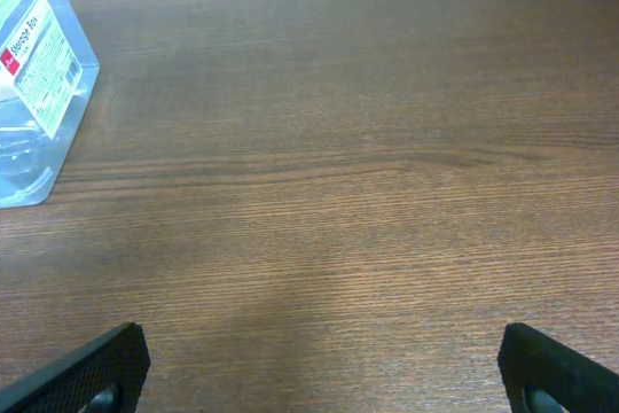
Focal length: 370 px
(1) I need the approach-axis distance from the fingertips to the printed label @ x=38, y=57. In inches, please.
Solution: 7.3 in.
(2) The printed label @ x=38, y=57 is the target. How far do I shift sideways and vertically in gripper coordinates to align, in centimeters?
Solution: 18.4 cm left, then 5.9 cm up.
